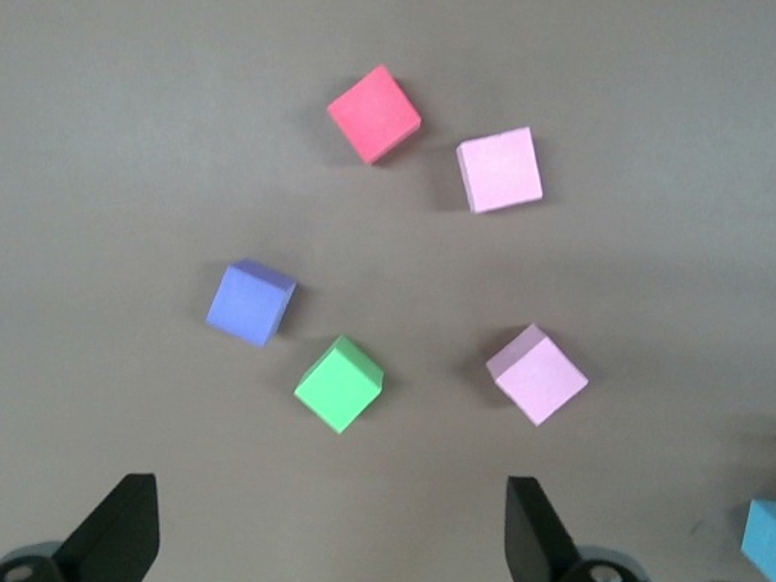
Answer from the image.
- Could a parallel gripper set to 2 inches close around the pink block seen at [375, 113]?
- no
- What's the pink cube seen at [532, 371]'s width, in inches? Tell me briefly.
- It measures about 3.0 inches.
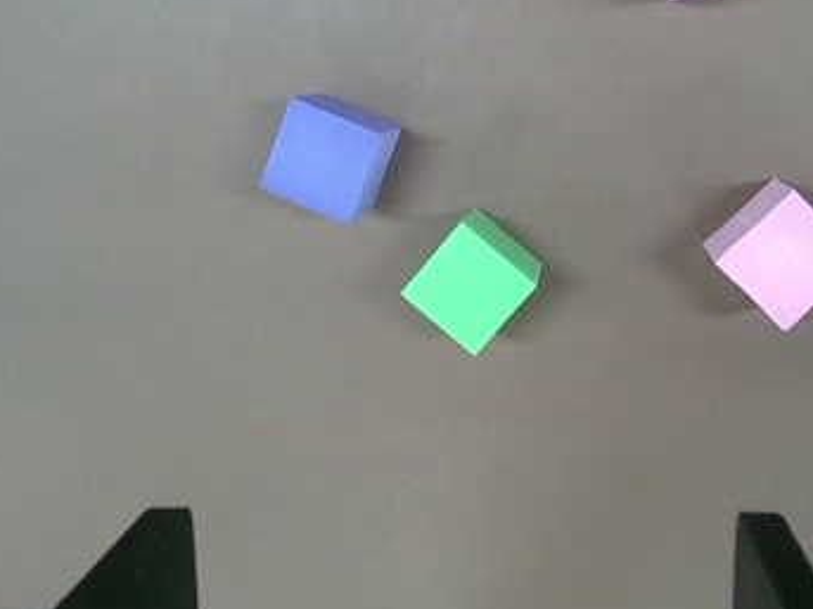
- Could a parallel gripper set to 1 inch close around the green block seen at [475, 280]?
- no
